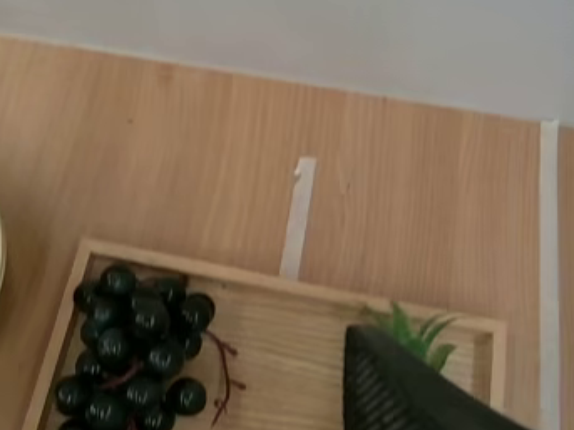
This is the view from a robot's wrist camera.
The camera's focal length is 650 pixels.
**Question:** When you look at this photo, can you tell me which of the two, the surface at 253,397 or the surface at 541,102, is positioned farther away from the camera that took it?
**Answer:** Looks like the surface at 541,102.

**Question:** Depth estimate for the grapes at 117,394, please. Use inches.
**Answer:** Around 13.4 inches.

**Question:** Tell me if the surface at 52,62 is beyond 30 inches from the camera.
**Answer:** no

